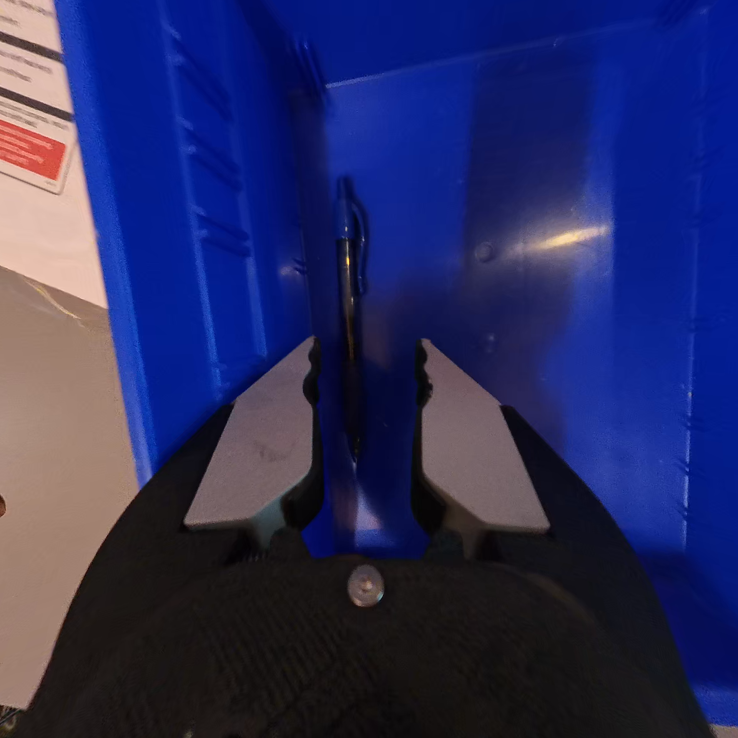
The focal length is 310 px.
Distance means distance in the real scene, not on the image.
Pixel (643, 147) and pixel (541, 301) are 7.7cm apart.
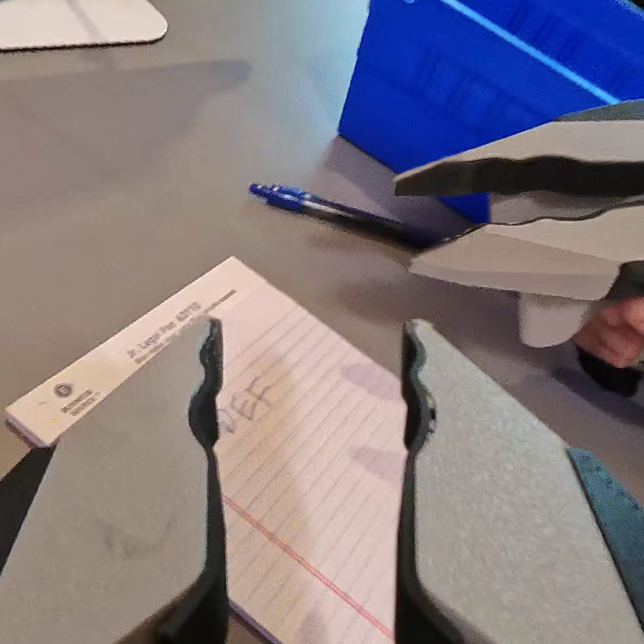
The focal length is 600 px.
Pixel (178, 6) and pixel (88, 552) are 46.9cm apart.
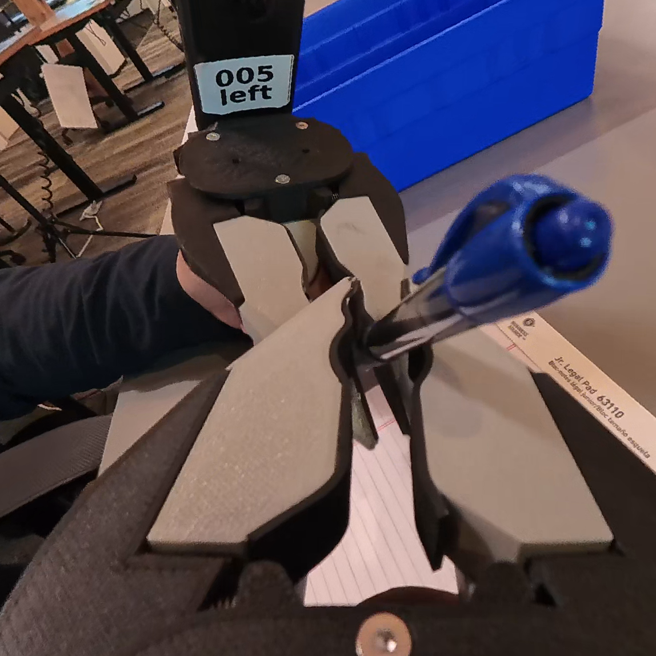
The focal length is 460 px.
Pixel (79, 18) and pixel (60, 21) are 11.6cm apart.
